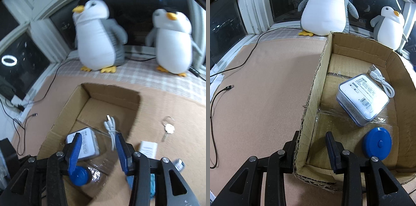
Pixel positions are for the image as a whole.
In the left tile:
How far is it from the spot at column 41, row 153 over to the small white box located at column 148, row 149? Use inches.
9.8 in
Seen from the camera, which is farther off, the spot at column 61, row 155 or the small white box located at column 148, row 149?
the small white box located at column 148, row 149
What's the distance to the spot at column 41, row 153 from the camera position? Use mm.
187 mm
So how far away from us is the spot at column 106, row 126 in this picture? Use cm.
21.2 cm
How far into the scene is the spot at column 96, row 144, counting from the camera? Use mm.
198 mm
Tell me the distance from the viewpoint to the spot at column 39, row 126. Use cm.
31.8 cm
